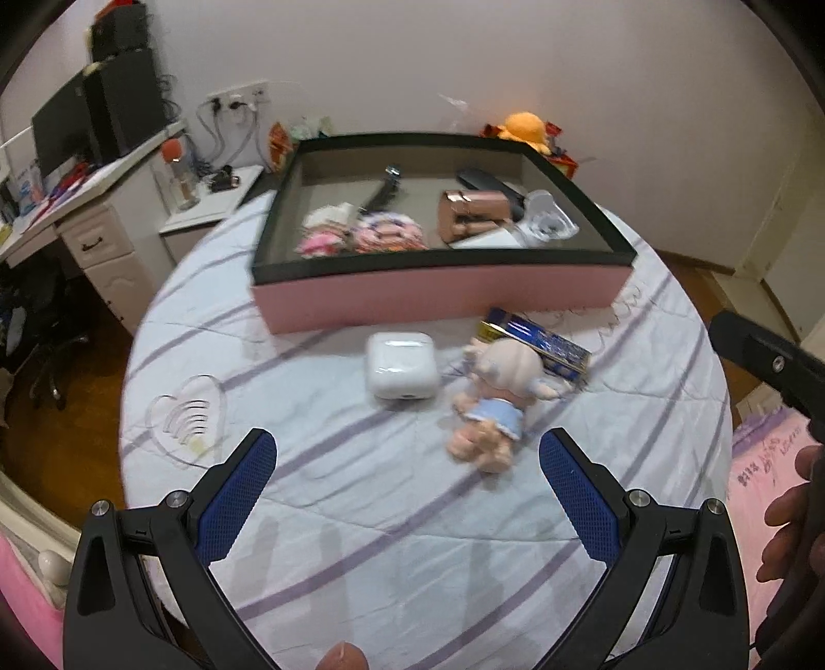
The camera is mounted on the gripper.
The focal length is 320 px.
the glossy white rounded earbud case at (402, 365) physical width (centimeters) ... 4.1
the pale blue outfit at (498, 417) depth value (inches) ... 6.1
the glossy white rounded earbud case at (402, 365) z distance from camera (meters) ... 0.175
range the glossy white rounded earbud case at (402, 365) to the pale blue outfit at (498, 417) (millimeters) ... 59
